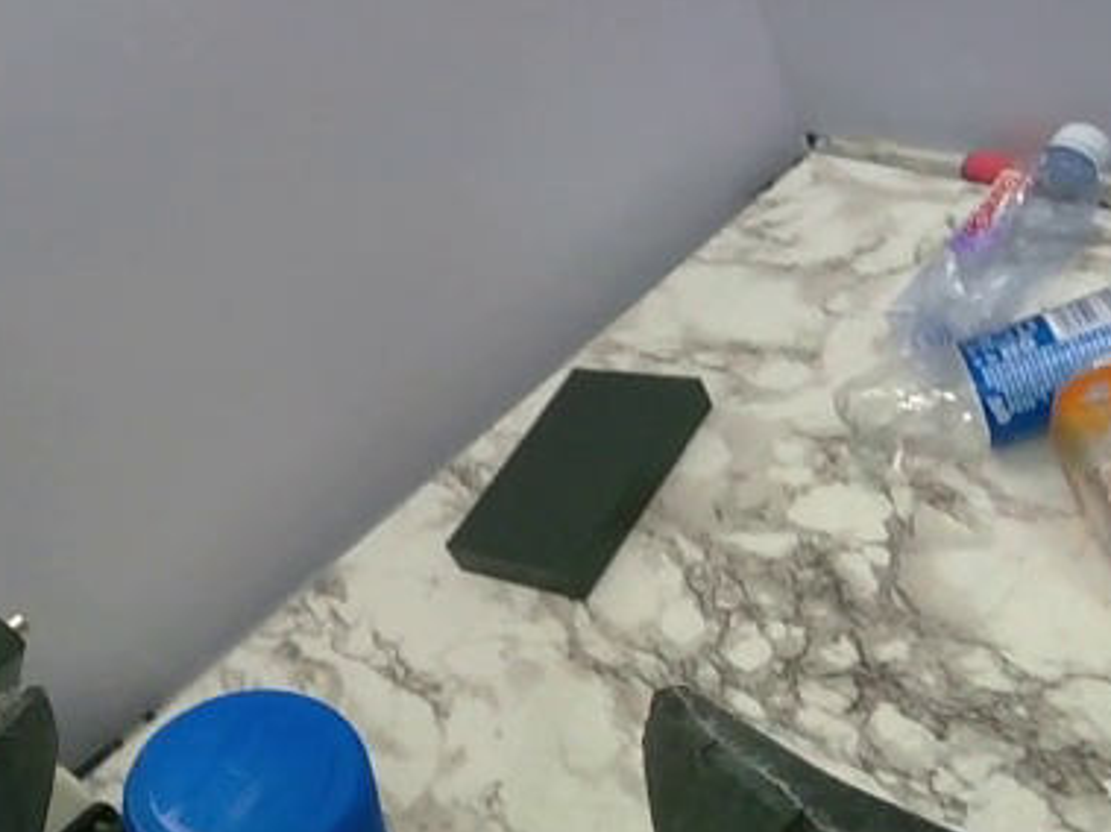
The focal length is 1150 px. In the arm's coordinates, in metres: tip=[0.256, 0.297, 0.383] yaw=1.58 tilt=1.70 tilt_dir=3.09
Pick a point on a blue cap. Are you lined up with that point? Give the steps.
Blue cap: pixel (253, 821)
Going straight down, the gripper lands at: (345, 715)
Gap right in the image: about -0.008 m
Gap up in the image: about -0.019 m
Image right, in the arm's axes = (cos(yaw), sin(yaw)) = (cos(1.58), sin(1.58)) = (-0.009, 1.000)
Image up, in the arm's axes = (-sin(yaw), cos(yaw)) = (-1.000, -0.009)
Move = gap right * image right + gap up * image up = -0.008 * (-0.009, 1.000) + (-0.019) * (-1.000, -0.009) = (0.019, -0.008) m
New position = tip + move = (0.256, 0.297) + (0.019, -0.008) = (0.275, 0.289) m
Length of the move = sqrt(0.019^2 + (-0.008)^2) = 0.021 m
Lined up (within 0.02 m)? 0.021 >= 0.02, so no
